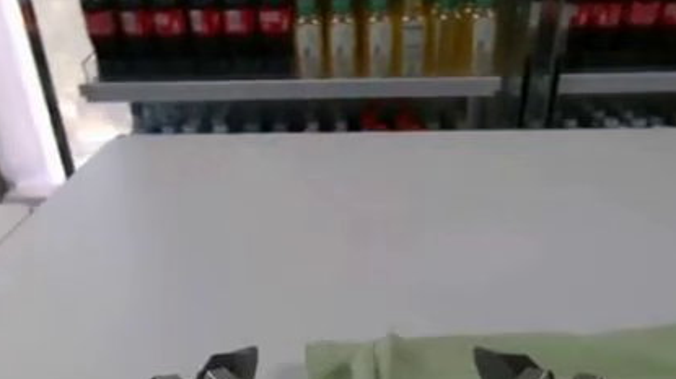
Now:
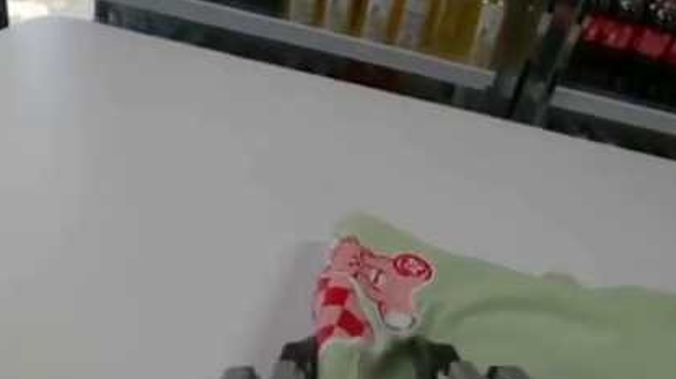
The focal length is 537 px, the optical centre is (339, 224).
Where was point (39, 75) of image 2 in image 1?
[126, 191]
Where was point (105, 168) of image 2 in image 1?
[198, 254]
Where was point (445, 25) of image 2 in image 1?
[443, 47]
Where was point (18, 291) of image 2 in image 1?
[169, 359]
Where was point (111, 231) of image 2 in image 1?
[218, 301]
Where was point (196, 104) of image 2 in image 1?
[250, 184]
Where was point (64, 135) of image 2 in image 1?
[160, 236]
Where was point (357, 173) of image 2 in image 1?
[392, 210]
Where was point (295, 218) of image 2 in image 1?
[351, 260]
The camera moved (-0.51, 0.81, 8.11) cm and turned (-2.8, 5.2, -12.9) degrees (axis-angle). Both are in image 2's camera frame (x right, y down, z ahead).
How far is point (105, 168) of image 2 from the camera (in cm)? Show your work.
In image 1: (198, 254)
Lens distortion: small
Corrected for the turn = (198, 254) rotated by (2.8, -5.2, 12.9) degrees = (145, 190)
Shift in x = 145 - 105 = 40 px
Pixels from centre = 145 - 339 = -194 px
Depth = (focal length * move right - pixels from centre * move ahead) / shift = (537 * (-0.51) - (-194) * 8.11) / 40 = (-273.87 - (-1573.34)) / 40 = 1299.47 / 40 = 32.5 cm
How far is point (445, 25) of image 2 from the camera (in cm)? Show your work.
In image 1: (443, 47)
Lens distortion: small
Corrected for the turn = (443, 47) rotated by (2.8, -5.2, 12.9) degrees = (434, 43)
Shift in y = 43 - 25 = 18 px
Pixels from centre = 43 - 224 = -181 px
Depth = (focal length * move down - pixels from centre * move ahead) / shift = (537 * 0.81 - (-181) * 8.11) / 18 = (434.97 - (-1467.91)) / 18 = 1902.88 / 18 = 105.7 cm
